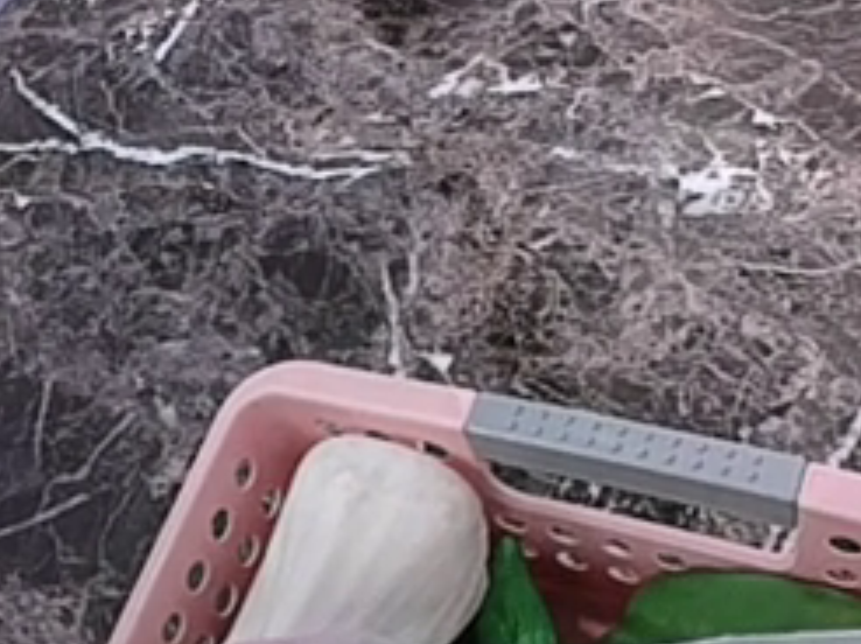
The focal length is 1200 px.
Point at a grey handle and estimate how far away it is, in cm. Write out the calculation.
Position in the image: (645, 460)
Endpoints: (471, 420), (799, 495)
Span in pixels = √((799 - 471)² + (495 - 420)²) = 336 px
Actual span ≈ 7.7 cm
Depth = focal length · actual span / span in pixels = 1200 · 7.7 / 336 = 27.5 cm
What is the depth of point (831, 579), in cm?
26.2
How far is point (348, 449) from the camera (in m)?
0.284
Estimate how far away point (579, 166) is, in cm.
41.0
